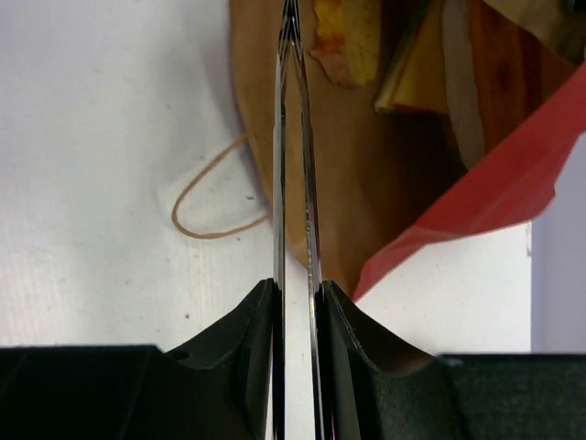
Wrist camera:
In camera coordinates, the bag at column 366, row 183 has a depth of 39.3 cm.
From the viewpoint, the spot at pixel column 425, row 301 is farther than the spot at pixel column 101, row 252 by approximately 17.9 cm.
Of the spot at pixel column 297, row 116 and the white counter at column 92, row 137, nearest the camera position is the white counter at column 92, row 137.
